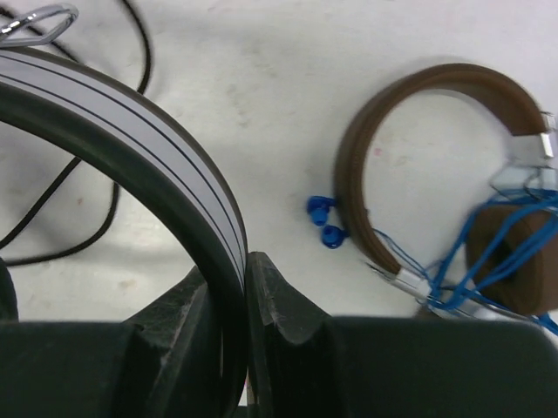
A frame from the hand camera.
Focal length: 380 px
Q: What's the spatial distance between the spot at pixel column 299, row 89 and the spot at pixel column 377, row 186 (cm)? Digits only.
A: 9.2
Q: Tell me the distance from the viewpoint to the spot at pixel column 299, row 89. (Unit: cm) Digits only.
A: 26.0
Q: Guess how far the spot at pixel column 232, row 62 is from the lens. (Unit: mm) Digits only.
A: 246
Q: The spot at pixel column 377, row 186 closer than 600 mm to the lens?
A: yes
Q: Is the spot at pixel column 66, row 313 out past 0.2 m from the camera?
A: yes
